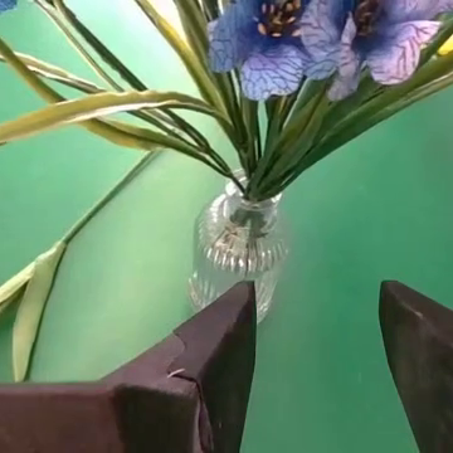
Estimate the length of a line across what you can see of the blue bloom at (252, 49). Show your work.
Actual span ~ 2.3 cm
Endpoints: (210, 51), (303, 48)
Span in pixels = sqrt((303 - 210)**2 + (51 - 48)**2) = 93 px
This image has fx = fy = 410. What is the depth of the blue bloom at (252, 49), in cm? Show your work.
Distance from the camera = focal length * actual span / span in pixels = 410 * 2.3 / 93 = 10.1 cm
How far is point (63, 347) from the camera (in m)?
0.266
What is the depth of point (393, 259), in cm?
37.3
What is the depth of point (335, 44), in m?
0.099
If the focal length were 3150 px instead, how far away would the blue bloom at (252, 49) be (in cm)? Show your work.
Distance from the camera = focal length * actual span / span in pixels = 3150 * 2.3 / 93 = 77.9 cm
